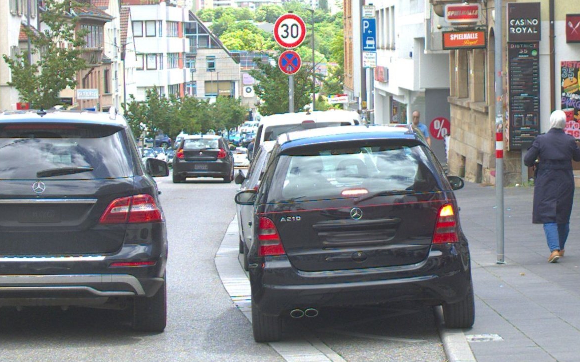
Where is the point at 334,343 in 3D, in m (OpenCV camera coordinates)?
(0.33, 1.21, 12.81)

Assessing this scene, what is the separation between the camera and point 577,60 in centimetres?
3560

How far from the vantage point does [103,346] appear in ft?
41.0

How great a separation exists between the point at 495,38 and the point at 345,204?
2527 centimetres

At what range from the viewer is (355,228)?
12279 millimetres

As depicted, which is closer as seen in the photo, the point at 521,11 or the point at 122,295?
the point at 122,295

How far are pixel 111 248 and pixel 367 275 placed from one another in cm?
185

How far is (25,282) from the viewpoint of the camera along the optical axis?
1198cm

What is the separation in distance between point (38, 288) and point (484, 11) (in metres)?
26.2

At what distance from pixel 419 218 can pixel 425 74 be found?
4038 centimetres

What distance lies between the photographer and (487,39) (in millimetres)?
37224

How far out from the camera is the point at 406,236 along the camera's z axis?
12411mm

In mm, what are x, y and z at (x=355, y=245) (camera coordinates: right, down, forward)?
(481, 468, 12466)

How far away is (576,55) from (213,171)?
16200 millimetres

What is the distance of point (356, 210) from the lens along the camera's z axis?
12.3m

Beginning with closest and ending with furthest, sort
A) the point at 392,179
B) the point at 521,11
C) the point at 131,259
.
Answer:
the point at 131,259 → the point at 392,179 → the point at 521,11

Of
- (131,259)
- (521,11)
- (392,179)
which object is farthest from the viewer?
(521,11)

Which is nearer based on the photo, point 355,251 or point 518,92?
point 355,251

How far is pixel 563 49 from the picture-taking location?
35535 mm

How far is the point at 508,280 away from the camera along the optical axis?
16.9 metres

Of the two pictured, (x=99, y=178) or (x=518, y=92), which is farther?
(x=518, y=92)

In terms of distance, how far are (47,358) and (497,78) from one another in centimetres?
2861

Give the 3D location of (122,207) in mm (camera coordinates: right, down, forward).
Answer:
(-1192, 193, 12205)
